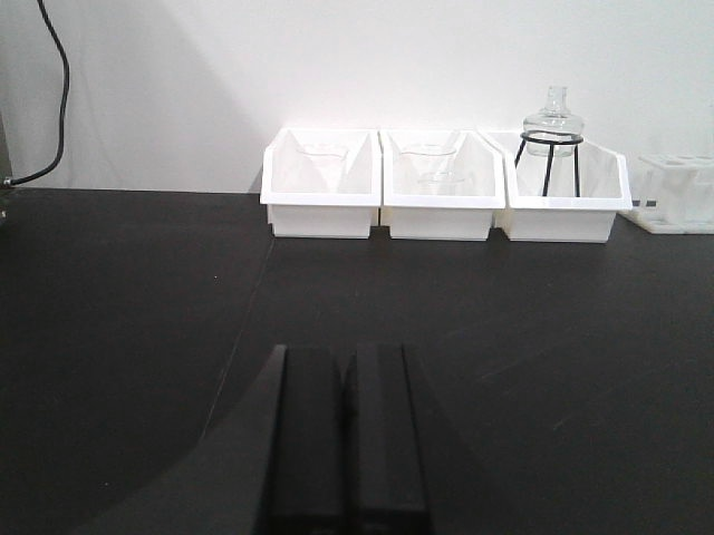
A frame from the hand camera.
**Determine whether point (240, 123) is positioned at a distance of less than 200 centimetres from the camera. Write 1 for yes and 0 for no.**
1

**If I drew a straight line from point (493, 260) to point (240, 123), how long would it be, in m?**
0.44

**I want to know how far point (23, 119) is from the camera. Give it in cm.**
85

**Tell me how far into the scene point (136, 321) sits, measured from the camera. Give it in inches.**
20

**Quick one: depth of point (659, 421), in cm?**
39

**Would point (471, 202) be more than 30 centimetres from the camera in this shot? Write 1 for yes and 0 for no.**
1

